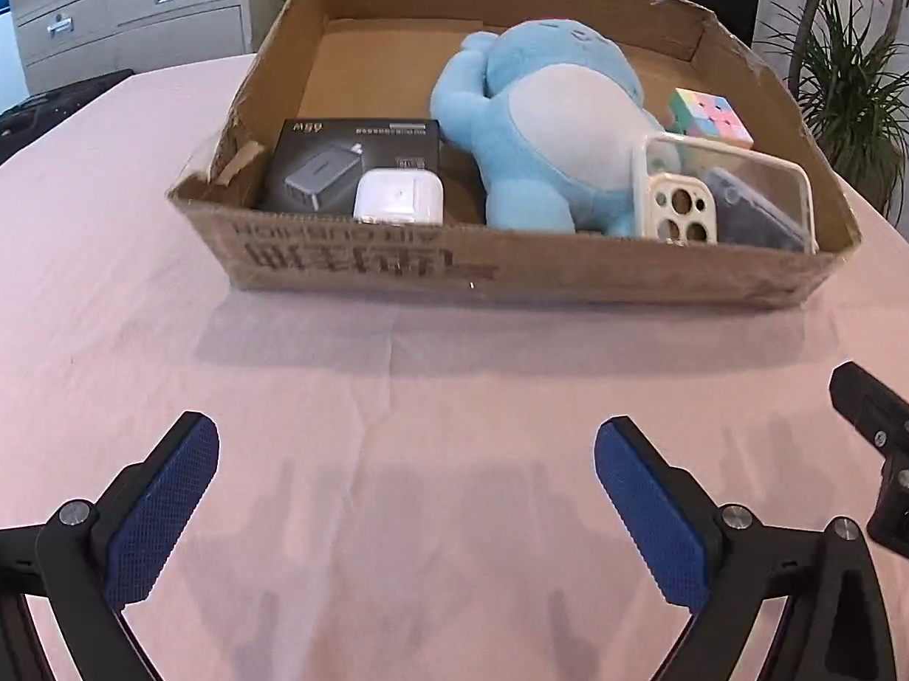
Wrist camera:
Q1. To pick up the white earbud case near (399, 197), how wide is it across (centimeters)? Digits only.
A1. 4.0

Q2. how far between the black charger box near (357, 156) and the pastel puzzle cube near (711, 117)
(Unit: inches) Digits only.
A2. 10.0

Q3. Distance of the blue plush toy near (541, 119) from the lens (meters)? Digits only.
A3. 0.213

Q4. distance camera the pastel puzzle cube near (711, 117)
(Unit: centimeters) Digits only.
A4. 25.7

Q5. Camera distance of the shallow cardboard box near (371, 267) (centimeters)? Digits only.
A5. 21.6

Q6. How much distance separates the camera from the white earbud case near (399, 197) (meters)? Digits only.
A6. 0.205

